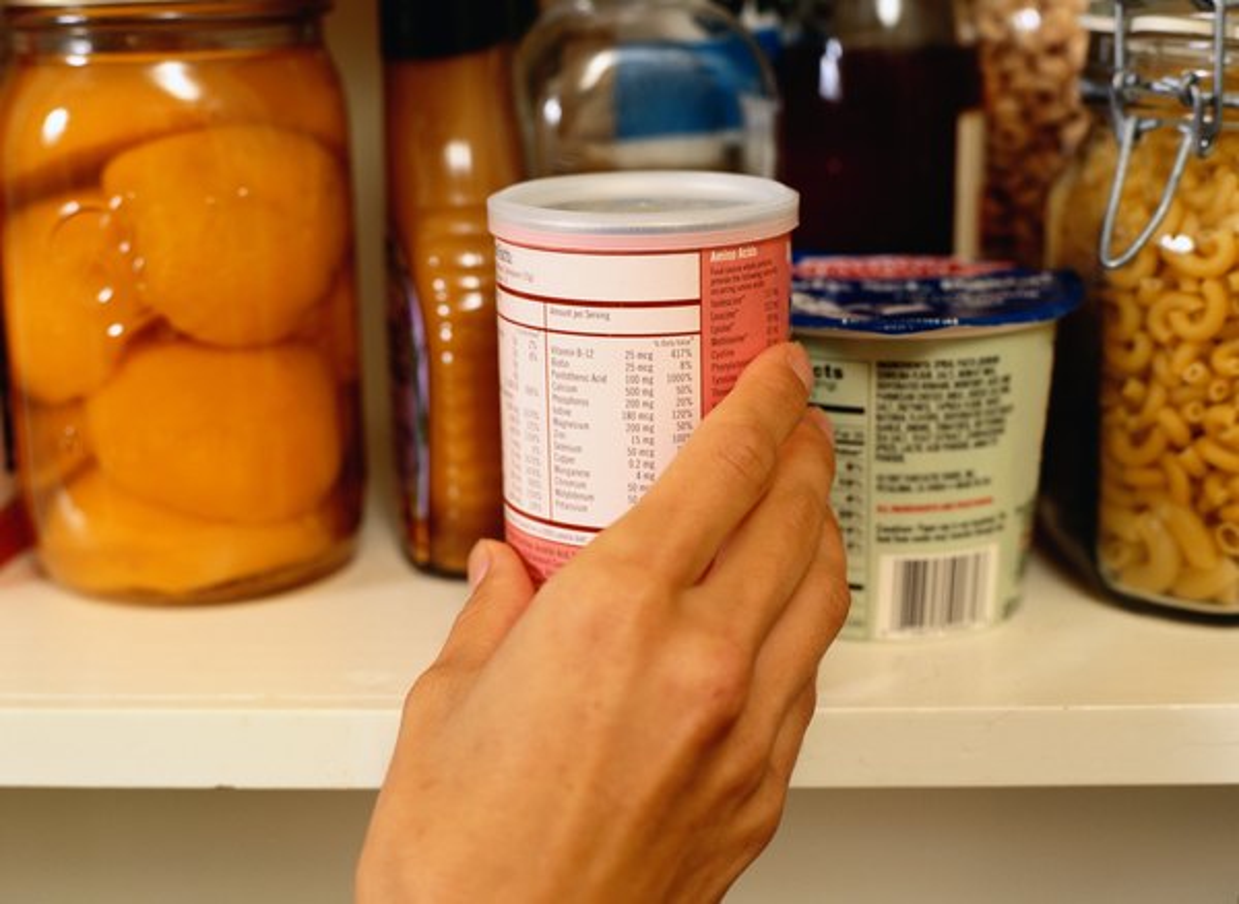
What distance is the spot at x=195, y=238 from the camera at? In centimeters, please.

74

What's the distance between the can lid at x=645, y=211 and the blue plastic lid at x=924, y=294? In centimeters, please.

13

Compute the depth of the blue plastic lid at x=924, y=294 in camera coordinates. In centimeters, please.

75

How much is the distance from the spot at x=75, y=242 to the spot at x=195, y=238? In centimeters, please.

4

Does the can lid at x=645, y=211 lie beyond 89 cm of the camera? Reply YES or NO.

NO

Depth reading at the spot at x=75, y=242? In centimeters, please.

74

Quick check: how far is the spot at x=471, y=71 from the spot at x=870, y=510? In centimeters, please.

18

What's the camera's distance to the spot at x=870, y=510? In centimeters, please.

74

